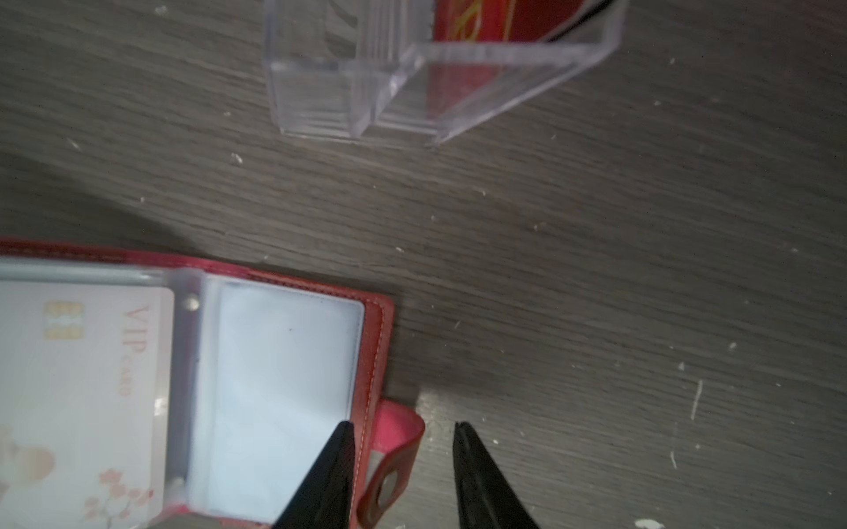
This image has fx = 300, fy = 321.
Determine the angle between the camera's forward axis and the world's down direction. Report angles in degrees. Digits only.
8
